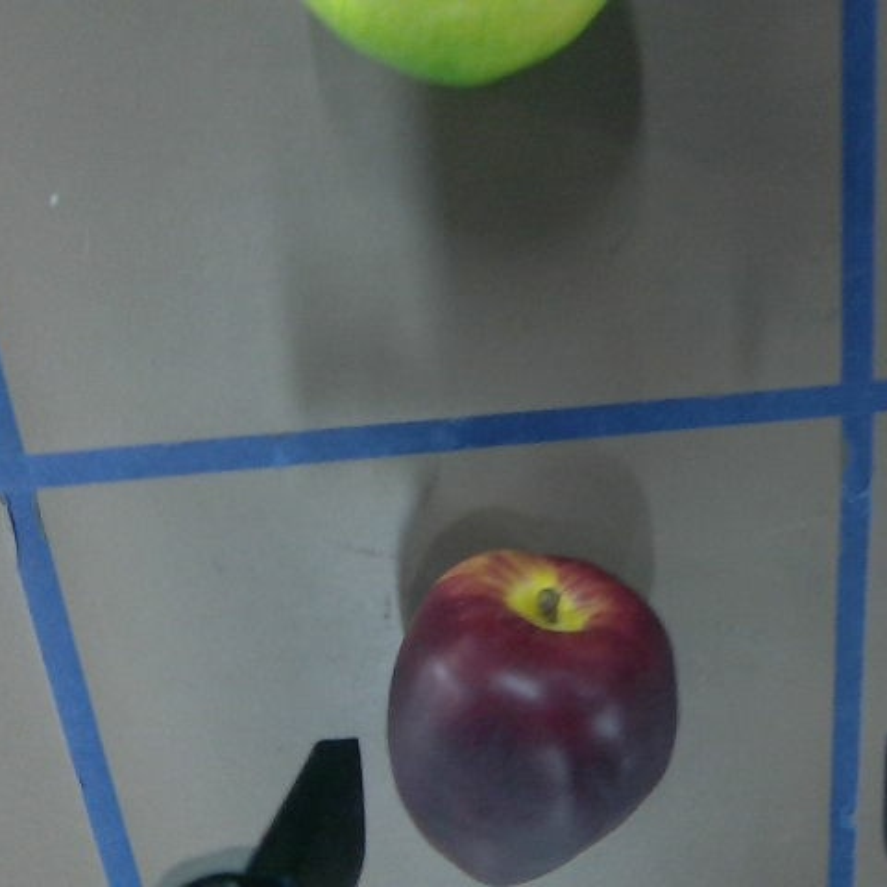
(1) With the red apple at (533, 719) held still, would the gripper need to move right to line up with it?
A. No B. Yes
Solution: A
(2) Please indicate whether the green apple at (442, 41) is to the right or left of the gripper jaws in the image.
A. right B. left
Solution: B
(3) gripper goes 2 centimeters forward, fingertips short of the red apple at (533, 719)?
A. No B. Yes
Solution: B
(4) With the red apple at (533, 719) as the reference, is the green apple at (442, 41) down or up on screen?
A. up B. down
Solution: A
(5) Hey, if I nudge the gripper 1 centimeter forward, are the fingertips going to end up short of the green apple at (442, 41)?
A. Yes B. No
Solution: A
